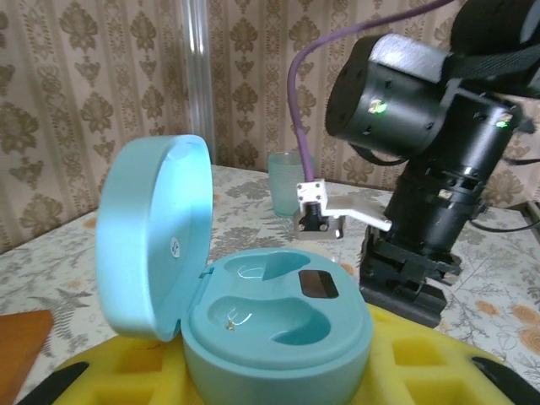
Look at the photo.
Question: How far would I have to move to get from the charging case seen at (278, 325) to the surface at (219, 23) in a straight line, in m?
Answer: 0.805 metres

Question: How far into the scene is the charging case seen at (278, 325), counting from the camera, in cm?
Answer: 7.0 centimetres

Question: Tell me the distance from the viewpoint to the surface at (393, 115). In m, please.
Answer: 0.198 metres

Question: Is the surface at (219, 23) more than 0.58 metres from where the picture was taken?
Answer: Yes

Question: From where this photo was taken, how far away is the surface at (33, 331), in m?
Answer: 0.308 metres

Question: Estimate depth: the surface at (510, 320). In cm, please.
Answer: 34.8 centimetres

